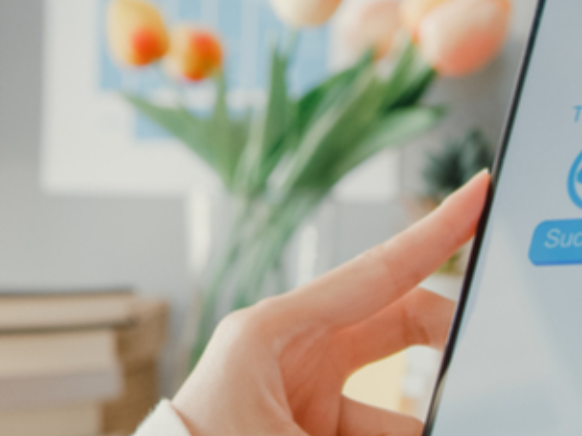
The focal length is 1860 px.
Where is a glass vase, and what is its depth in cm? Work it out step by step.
Position in the image: (248, 256)
Opposite edges: (179, 358), (329, 196)
Size in the image = sqrt((329 - 179)^2 + (358 - 196)^2) = 221 px
Actual size ≈ 10.4 cm
Depth = focal length * actual size / size in the image = 1860 * 10.4 / 221 = 87.5 cm
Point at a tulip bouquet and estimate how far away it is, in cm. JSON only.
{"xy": [315, 118], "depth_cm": 86.6}
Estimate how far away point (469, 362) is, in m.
0.618
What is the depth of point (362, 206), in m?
0.900
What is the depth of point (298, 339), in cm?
61.0
